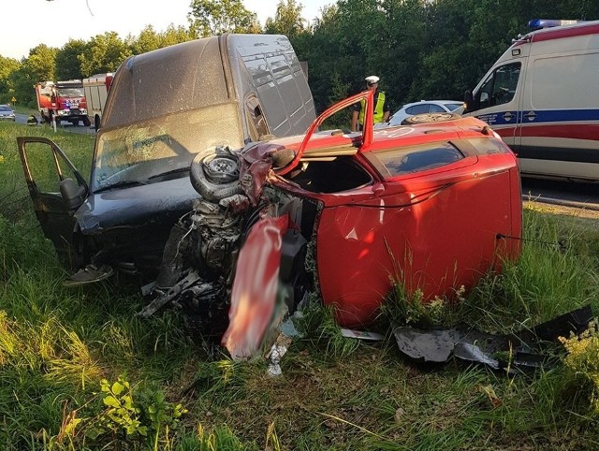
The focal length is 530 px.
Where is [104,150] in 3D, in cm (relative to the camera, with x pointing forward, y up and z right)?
(515, 73, -188)

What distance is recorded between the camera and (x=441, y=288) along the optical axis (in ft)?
10.9

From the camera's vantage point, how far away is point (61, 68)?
49938mm

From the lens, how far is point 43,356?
3.68 metres

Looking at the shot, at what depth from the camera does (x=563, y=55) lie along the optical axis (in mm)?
7230

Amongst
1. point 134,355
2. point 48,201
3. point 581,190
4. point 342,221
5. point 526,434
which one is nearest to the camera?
point 526,434

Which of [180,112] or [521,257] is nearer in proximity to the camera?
[521,257]

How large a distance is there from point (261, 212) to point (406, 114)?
35.6 feet

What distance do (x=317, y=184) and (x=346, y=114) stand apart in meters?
13.1

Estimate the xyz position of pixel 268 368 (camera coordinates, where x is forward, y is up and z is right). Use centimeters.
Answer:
(318, -85, -19)

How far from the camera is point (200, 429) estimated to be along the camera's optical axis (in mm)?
2551

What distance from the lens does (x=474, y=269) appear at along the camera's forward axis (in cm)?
340

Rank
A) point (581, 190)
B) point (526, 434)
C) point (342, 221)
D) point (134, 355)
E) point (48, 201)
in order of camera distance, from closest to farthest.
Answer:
point (526, 434) < point (342, 221) < point (134, 355) < point (48, 201) < point (581, 190)

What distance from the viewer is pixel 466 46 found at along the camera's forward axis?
1911 centimetres

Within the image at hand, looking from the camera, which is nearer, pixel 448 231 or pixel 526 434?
pixel 526 434

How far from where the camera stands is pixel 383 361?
3.12 meters

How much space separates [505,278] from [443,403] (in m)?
1.12

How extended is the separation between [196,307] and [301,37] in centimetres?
2889

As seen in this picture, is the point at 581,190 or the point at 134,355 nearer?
the point at 134,355

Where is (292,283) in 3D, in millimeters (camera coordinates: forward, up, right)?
(3334, -360, -44)

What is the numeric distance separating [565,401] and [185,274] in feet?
7.98

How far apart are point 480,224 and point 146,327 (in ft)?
8.01

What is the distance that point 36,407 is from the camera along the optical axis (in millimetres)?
3133
